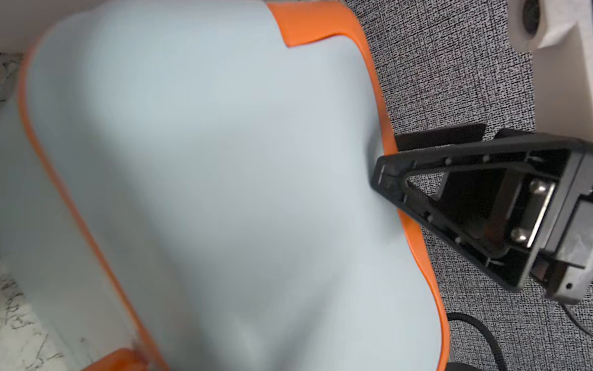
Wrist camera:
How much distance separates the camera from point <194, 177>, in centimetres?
8.4 centimetres.
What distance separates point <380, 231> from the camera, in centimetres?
14.9 centimetres.
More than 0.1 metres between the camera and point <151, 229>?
No.
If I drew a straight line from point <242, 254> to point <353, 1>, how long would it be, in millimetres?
592 millimetres.
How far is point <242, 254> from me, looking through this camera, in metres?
0.090 metres.
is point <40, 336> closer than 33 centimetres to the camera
Yes.
